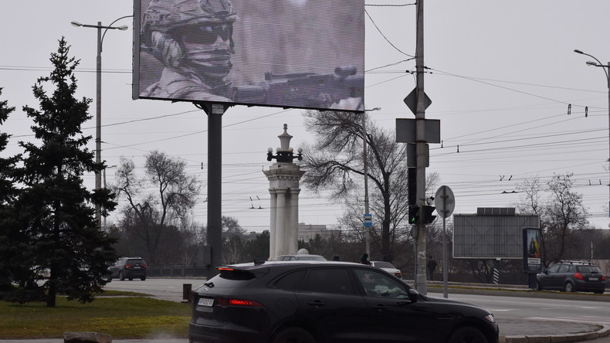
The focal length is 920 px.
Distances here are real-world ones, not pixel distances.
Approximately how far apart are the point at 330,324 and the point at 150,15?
61.8ft

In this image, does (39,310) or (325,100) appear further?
(325,100)

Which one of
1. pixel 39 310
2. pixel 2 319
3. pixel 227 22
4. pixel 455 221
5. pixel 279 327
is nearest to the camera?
pixel 279 327

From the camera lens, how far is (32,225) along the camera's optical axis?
25.9m

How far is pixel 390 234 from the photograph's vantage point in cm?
6238

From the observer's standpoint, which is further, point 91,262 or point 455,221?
point 455,221

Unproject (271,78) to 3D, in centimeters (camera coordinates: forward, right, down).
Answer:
(3059, -112, -311)

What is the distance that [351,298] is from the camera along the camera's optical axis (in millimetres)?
12074

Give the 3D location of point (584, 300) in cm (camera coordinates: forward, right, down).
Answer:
(3684, 1124, 518)

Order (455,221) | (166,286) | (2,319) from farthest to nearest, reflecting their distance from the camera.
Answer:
(455,221) → (166,286) → (2,319)

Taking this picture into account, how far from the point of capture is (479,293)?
133 ft

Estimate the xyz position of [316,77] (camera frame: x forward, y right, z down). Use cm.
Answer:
(3141, 38, -322)

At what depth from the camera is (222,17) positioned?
97.9ft

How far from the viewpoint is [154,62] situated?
93.3 ft

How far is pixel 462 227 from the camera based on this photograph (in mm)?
56499

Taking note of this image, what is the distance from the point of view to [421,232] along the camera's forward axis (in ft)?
64.7

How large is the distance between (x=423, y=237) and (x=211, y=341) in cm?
906

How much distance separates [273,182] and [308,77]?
2382 centimetres

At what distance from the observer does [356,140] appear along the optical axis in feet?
195

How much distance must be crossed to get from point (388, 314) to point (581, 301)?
1007 inches

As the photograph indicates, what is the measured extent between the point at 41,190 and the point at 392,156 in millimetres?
36947

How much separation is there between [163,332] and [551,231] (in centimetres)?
6036

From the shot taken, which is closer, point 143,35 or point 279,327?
point 279,327
